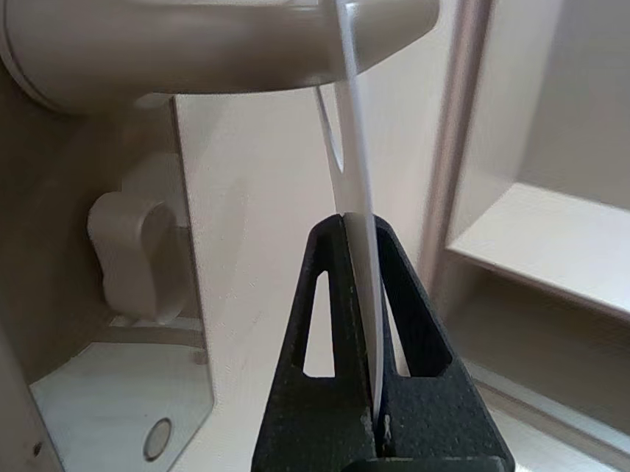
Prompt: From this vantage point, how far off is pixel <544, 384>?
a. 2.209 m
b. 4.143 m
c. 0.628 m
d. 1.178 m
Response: d

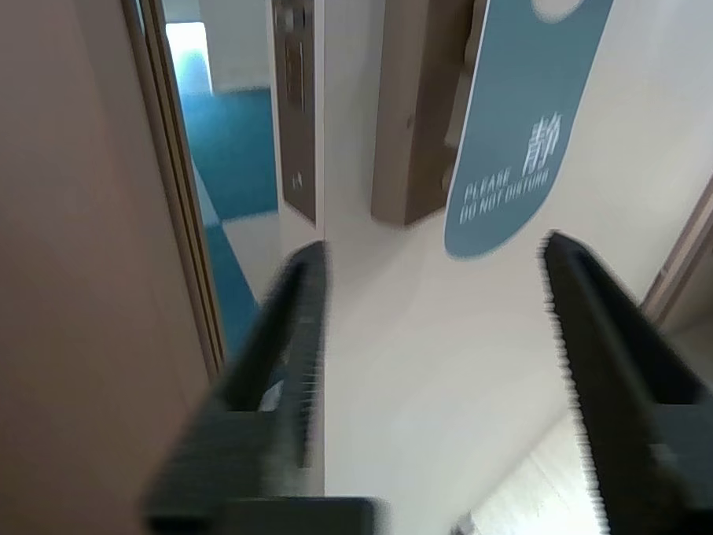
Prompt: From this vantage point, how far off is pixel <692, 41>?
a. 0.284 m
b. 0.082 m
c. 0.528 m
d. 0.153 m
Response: c

